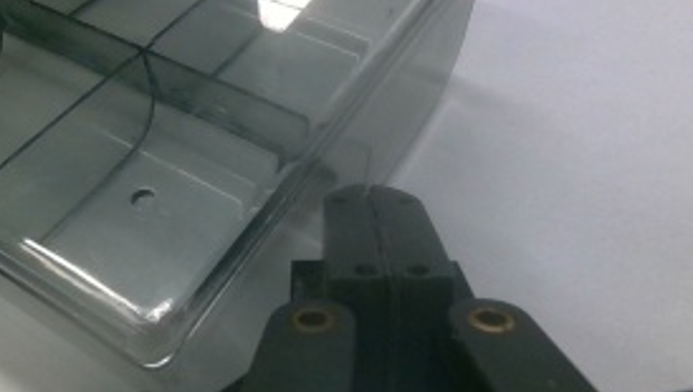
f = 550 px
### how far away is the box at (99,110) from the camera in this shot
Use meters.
Somewhere near 0.150 m.

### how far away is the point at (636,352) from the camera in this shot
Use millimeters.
Somewhere near 115 mm.

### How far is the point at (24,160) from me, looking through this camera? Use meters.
It's roughly 0.134 m from the lens.

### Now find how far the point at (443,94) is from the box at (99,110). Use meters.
They're about 0.097 m apart.

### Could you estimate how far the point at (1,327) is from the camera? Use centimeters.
Estimated at 10.8 cm.

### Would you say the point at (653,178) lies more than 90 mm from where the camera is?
yes

